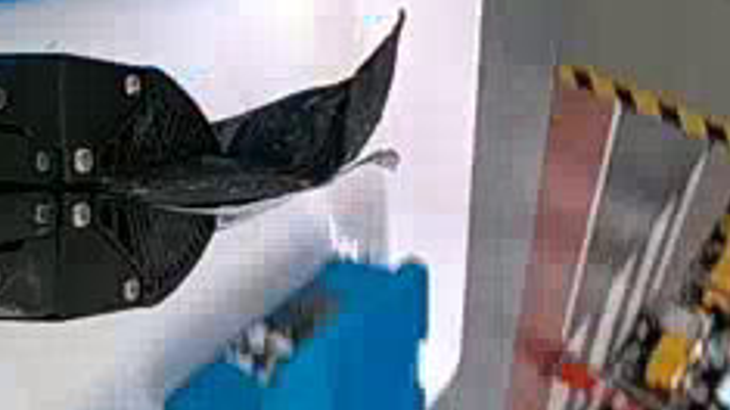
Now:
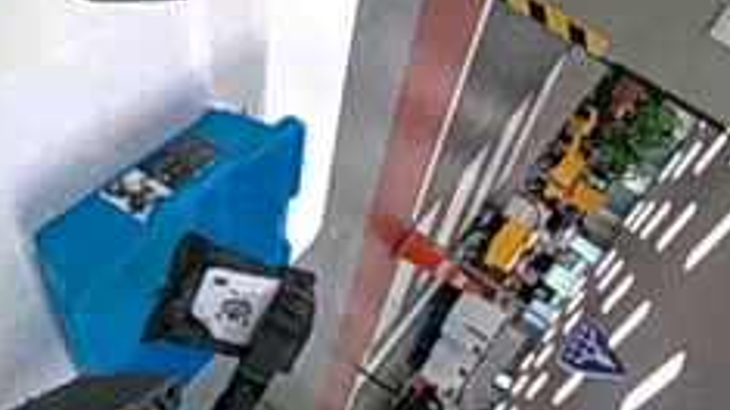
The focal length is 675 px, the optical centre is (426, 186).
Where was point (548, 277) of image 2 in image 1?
[719, 393]
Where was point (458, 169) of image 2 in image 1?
[604, 283]
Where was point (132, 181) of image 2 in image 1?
[255, 336]
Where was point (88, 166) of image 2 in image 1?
[213, 328]
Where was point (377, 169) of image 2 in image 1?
[519, 289]
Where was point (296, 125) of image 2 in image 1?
[418, 269]
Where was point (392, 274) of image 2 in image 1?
[546, 398]
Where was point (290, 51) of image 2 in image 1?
[409, 191]
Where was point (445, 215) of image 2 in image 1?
[596, 333]
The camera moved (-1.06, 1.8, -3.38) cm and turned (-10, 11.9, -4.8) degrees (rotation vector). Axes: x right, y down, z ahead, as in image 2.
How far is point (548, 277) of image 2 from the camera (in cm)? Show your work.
Same point in image 1: (719, 393)
Lens distortion: small
Corrected for the turn = (719, 393) rotated by (10, -11.9, 4.8) degrees = (545, 276)
Parallax in x = 545 − 548 = -3 px, too small to triangulate
Depth ≈ 1085.8 cm
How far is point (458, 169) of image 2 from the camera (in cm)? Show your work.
Same point in image 1: (604, 283)
Lens distortion: small
Corrected for the turn = (604, 283) rotated by (10, -11.9, 4.8) degrees = (455, 171)
Parallax in x = 455 − 458 = -3 px, too small to triangulate
Depth ≈ 586.4 cm
